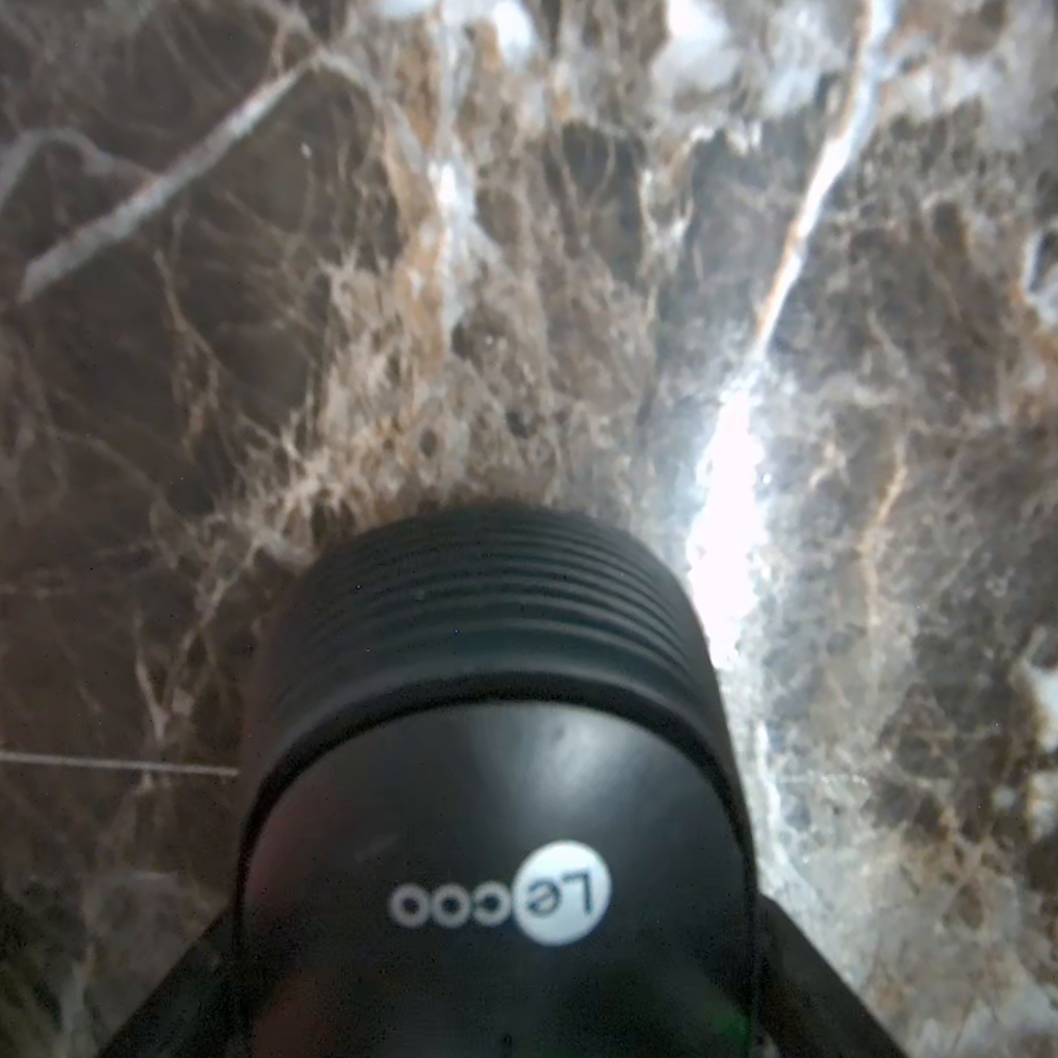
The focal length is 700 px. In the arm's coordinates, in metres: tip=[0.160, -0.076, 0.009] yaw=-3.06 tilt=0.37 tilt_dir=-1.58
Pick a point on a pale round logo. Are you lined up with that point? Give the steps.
Pale round logo: pixel (562, 896)
Going straight down, the gripper lands at: (497, 927)
Error right in the image: about 0.005 m
Error up in the image: about 0.021 m
Image right, in the arm's axes = (cos(yaw), sin(yaw)) = (cos(-3.06), sin(-3.06)) = (-0.997, -0.082)
Image up, in the arm's axes = (-sin(yaw), cos(yaw)) = (0.082, -0.997)
Move = error right * image right + error up * image up = 0.005 * (-0.997, -0.082) + 0.021 * (0.082, -0.997) = (-0.003, -0.021) m
New position = tip + move = (0.160, -0.076) + (-0.003, -0.021) = (0.157, -0.097) m
Length of the move = sqrt((-0.003)^2 + (-0.021)^2) = 0.021 m
Lined up (within 0.02 m)? 0.021 >= 0.02, so no
